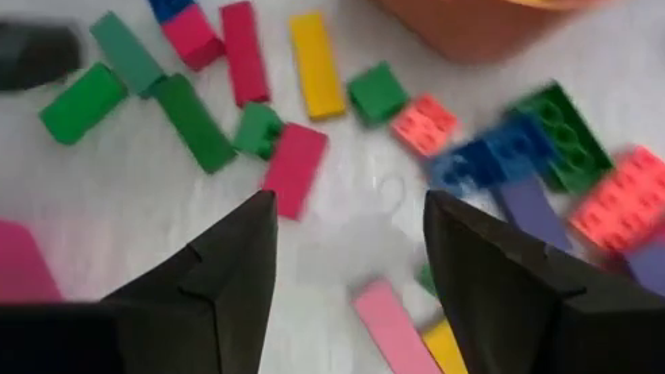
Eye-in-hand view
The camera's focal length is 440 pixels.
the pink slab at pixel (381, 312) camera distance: 10.5 inches
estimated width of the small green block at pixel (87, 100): 1.3 inches
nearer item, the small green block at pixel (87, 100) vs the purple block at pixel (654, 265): The purple block
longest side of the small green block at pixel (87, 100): 2.4 inches
